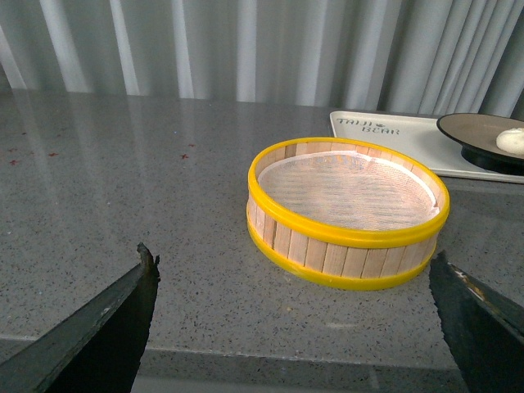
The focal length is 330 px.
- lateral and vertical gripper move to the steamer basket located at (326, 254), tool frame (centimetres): right 4.8 and down 11.4
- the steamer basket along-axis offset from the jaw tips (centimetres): 14.8
